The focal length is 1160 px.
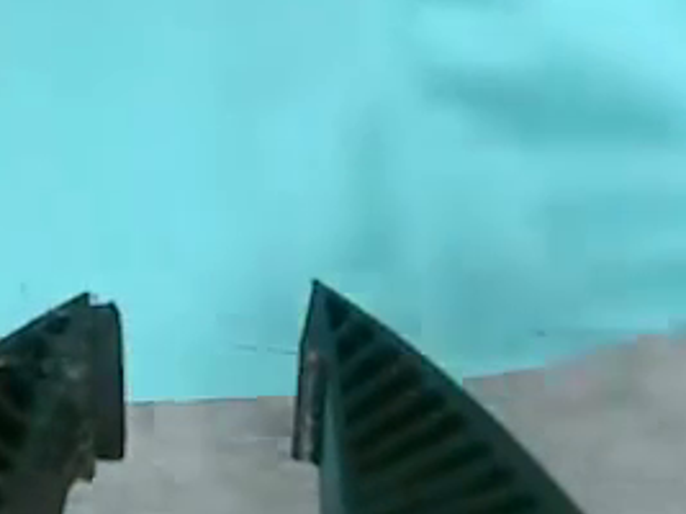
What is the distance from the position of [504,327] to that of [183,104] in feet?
0.265

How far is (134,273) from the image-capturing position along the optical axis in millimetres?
211

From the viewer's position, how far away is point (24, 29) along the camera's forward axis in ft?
0.607

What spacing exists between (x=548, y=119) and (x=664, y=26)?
2.5 centimetres

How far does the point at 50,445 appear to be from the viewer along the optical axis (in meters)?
0.109

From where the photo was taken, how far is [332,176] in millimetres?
211

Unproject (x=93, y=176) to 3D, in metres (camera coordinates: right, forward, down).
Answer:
(-0.043, 0.200, -0.014)

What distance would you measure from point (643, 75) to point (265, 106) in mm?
69

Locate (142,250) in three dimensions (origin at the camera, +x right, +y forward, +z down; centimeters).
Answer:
(-3.6, 20.9, -0.1)

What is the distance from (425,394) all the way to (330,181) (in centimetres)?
10.2

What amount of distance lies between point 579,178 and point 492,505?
0.132 m

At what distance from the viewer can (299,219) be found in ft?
0.701

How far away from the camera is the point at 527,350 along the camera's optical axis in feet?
0.789

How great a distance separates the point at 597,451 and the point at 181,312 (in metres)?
0.096

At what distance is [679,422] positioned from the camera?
258 mm

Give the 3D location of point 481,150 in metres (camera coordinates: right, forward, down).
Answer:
(0.025, 0.216, -0.020)

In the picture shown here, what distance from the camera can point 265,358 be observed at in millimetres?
226

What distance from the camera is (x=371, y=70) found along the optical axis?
20.3 centimetres
